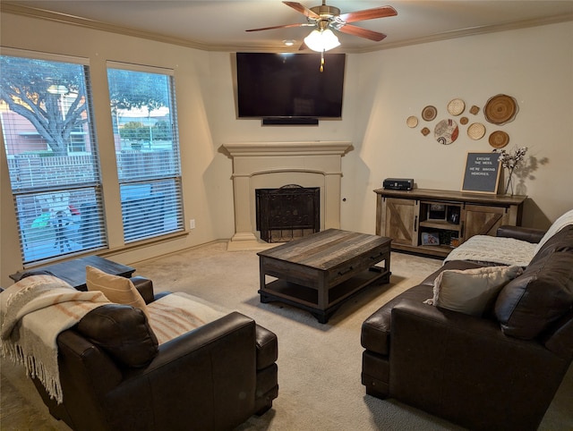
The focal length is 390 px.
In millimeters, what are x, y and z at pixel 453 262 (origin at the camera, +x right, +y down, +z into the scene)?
(1389, 391, 3236)

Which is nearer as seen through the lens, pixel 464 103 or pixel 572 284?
pixel 572 284

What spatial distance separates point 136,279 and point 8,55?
246 centimetres

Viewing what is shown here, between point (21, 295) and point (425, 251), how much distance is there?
419 centimetres

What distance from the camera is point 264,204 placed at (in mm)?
5520

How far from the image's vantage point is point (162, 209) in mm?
4910

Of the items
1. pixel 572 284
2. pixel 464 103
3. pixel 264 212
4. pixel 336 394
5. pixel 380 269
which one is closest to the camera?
pixel 572 284

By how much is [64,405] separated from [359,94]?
491cm

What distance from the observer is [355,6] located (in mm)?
3592

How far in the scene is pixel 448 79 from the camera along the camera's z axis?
4.75 metres

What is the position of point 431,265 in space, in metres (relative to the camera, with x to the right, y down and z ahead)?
(1.67, 0.57, 4.49)

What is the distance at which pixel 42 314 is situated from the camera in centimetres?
157

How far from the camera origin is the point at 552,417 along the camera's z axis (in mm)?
2059

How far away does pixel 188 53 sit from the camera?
16.1ft

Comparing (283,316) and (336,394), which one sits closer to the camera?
(336,394)

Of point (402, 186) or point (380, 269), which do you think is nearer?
point (380, 269)

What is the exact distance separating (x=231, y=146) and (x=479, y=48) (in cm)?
321

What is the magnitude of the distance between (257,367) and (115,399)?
74cm

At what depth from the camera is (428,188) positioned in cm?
509

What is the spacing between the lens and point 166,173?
4883 mm

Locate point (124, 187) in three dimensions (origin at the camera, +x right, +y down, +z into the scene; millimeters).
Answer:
(-1859, -324, 4473)

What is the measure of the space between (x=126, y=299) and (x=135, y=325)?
0.48 m

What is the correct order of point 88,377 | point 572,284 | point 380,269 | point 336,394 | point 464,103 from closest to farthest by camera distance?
point 88,377, point 572,284, point 336,394, point 380,269, point 464,103
